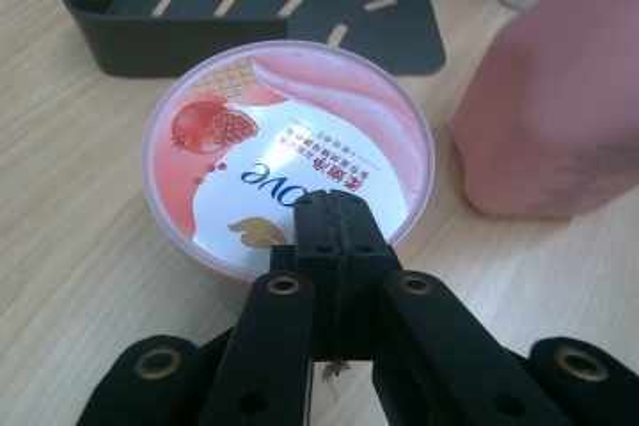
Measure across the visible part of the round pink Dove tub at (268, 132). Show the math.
Physical span ≈ 8.6 cm
Opposite edges: (143, 189), (424, 117)
Span in the image = √((424 − 143)² + (189 − 117)²) = 290 px
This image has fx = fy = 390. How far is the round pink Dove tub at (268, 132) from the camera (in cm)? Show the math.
Depth = focal length × physical span / span in the image = 390 × 8.6 / 290 = 11.6 cm
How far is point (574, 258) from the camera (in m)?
0.185
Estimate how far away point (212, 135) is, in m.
0.119
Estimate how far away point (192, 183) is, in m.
0.108
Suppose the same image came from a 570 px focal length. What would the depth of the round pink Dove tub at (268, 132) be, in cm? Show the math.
Depth = focal length × physical span / span in the image = 570 × 8.6 / 290 = 16.9 cm
